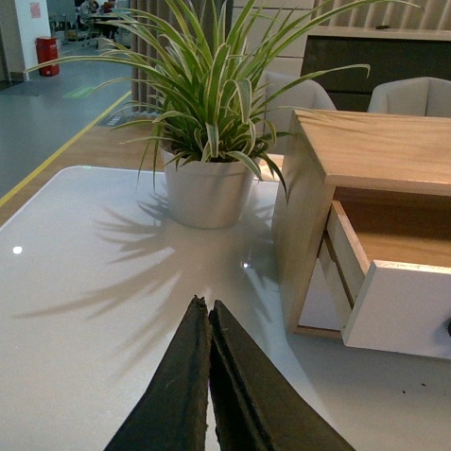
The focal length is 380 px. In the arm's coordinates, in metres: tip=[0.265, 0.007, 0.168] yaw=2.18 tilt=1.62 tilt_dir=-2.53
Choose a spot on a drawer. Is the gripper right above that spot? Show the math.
Drawer: at (408, 306)
Spot straight below the gripper: below the image
Offset right in the image ≈ 0.160 m
Offset up in the image ≈ 0.128 m
Image right, in the arm's axes = (cos(yaw), sin(yaw)) = (cos(2.18), sin(2.18)) = (-0.572, 0.820)
Image up, in the arm's axes = (-sin(yaw), cos(yaw)) = (-0.820, -0.572)
Move = offset right · image right + offset up · image up = 0.160 · (-0.572, 0.820) + 0.128 · (-0.820, -0.572) = (-0.196, 0.058) m
New position = tip + move = (0.265, 0.007) + (-0.196, 0.058) = (0.069, 0.065) m
Length of the move = √((-0.196)² + 0.058²) = 0.204 m
Lined up (within 0.02 m)? 0.204 ≥ 0.02, so no
